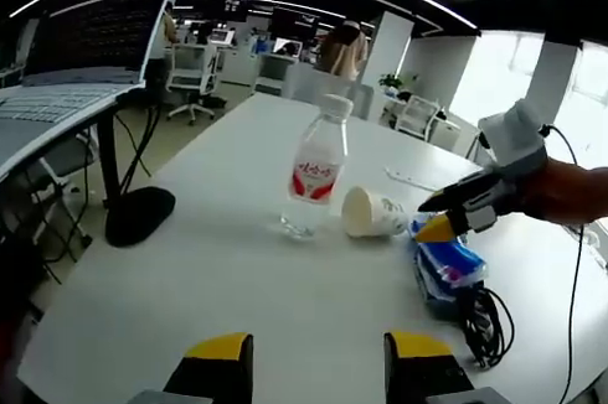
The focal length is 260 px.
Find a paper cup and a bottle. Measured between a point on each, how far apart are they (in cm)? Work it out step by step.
Paper cup: pixel (370, 216), depth ≈ 32.7 cm
Bottle: pixel (320, 155), depth ≈ 26.3 cm
Gap across the image ≈ 8.8 cm
Depth gap = 32.7 - 26.3 = 6.4 cm
Distance = sqrt(gap across the image^2 + depth gap^2) = sqrt(8.8^2 + 6.4^2) = 10.9 cm
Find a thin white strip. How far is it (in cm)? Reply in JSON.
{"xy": [462, 19], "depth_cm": 306.5}
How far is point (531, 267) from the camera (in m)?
0.47
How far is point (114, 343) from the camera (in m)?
0.15
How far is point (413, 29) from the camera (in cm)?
477.8
